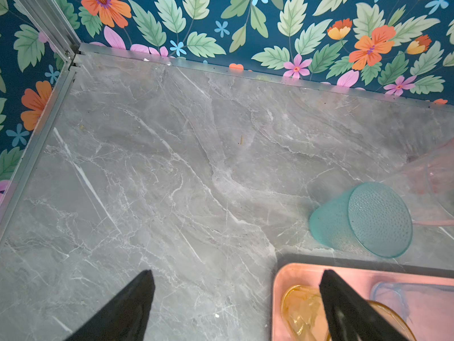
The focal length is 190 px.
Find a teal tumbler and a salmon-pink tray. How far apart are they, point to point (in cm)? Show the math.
Teal tumbler: at (365, 219), depth ≈ 21.2 cm
Salmon-pink tray: at (296, 274), depth ≈ 29.0 cm
Offset in the image plane ≈ 10.9 cm
Depth offset = 29.0 − 21.2 = 7.8 cm
Straight-line distance = √(offset in the image plane² + depth offset²) = √(10.9² + 7.8²) = 13.4 cm
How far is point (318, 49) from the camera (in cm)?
38.0
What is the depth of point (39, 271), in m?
0.256
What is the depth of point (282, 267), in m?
0.294
